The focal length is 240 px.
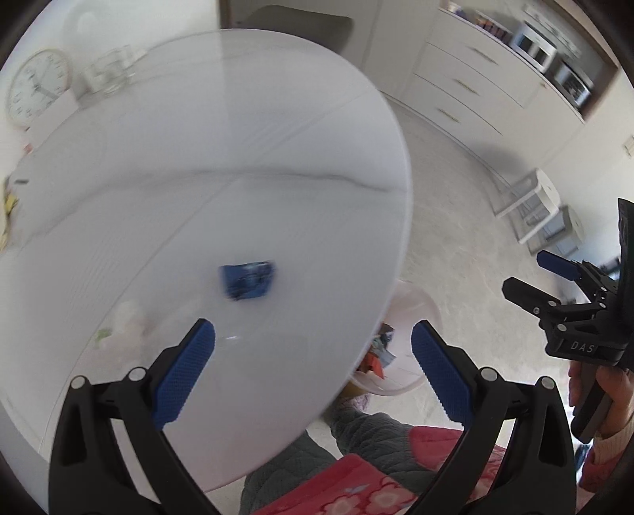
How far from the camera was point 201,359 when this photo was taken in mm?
93

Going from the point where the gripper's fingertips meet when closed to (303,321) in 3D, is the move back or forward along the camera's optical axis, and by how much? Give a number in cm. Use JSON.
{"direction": "forward", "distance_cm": 11.8}

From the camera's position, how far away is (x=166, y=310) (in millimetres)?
234

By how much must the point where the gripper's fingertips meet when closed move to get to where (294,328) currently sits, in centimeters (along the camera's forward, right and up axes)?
(11.4, -1.9, -3.9)

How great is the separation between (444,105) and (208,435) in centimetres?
205.4

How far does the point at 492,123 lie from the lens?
1.174m

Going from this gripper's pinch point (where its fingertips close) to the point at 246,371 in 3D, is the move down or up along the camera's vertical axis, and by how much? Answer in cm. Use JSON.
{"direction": "down", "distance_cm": 8.2}

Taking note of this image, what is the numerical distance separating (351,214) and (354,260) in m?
0.061

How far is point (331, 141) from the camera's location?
0.344m

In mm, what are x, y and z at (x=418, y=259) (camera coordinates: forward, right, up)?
(1117, 515, -10)

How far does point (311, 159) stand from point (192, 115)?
0.246 metres

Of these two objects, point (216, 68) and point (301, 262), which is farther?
point (216, 68)

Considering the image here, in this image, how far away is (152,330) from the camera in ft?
0.729

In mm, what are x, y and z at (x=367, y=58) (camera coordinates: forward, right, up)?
(1403, 428, 1556)

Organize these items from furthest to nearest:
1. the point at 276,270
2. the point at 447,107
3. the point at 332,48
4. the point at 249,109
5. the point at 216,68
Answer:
the point at 447,107 > the point at 332,48 > the point at 216,68 > the point at 249,109 > the point at 276,270

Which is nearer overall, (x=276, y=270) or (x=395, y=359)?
(x=276, y=270)

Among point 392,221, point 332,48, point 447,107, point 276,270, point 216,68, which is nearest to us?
point 276,270

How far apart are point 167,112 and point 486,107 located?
1830 millimetres

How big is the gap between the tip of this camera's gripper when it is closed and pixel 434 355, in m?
0.068

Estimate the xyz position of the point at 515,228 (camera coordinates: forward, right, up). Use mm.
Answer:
(1303, 1463, 208)

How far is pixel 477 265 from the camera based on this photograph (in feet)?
3.772

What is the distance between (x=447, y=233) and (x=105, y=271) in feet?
4.611

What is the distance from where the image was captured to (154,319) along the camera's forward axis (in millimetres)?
228

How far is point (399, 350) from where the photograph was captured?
0.607m

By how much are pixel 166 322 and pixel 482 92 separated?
194.5cm

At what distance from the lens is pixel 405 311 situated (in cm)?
58.6

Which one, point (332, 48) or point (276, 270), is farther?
point (332, 48)
